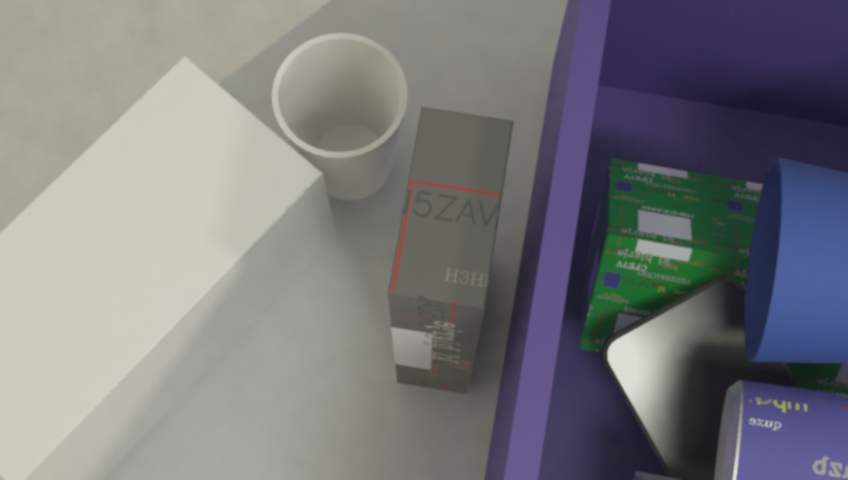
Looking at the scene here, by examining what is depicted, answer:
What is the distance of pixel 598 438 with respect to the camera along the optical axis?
0.640 meters

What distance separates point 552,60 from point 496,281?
14.0 cm

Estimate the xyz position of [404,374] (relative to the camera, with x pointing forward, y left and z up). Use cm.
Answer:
(62.7, 1.0, -7.0)

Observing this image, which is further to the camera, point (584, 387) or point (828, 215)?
point (584, 387)

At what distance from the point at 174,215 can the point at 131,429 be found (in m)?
0.121

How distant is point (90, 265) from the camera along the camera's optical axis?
1.870 feet

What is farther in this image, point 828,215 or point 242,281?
point 242,281

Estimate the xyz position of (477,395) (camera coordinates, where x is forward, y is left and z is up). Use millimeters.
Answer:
(652, -29, -84)

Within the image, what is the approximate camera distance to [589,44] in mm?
470

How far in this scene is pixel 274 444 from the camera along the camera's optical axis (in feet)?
2.112

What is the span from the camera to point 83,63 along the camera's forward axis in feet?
5.113

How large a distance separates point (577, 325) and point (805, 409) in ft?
0.608

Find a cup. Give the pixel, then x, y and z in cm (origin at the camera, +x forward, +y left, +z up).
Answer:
[342, 110], at (67.9, 4.6, 7.3)

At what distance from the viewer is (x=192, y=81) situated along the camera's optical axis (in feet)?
1.964

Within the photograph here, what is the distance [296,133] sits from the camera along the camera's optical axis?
0.643 m

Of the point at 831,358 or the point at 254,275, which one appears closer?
the point at 831,358

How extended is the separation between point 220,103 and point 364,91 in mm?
93

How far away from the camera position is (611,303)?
1.945 feet
